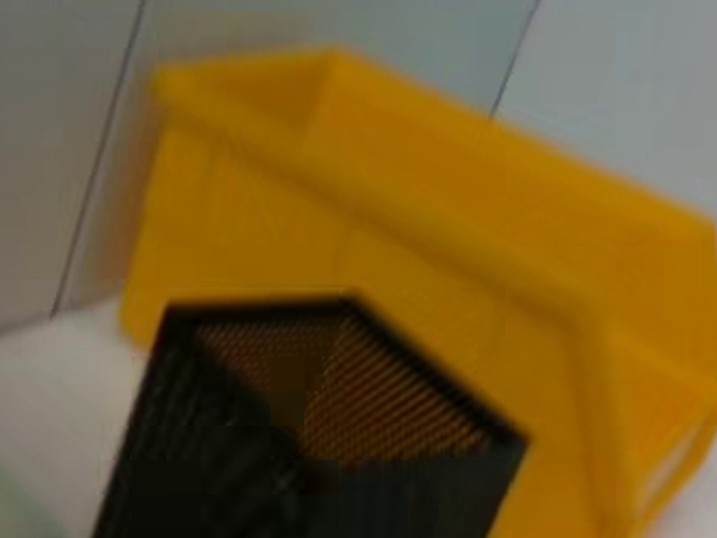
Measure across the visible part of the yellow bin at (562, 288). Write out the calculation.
True size ≈ 23.9 cm
Edges: (150, 183), (708, 442)
Size in pixels = √((708 - 150)² + (442 - 183)²) = 615 px
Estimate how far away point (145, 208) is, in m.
0.524
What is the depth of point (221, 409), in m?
0.330
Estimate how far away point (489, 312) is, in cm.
44.3
